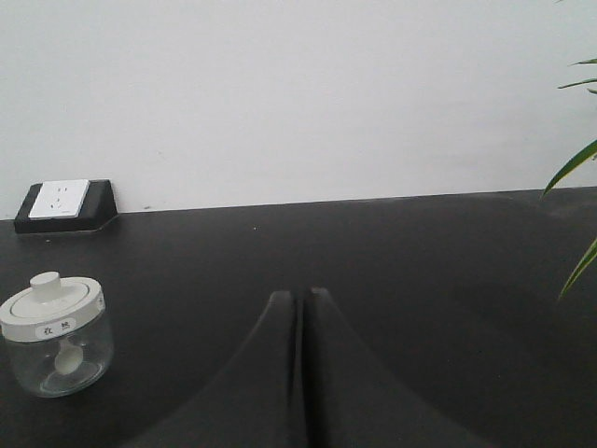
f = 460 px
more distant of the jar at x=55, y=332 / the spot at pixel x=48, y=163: The spot at pixel x=48, y=163.
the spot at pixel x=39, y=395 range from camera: 388 mm.
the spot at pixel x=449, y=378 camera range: 385 mm.
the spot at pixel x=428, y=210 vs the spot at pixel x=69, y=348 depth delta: 415 mm.
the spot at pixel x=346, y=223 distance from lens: 754 mm.
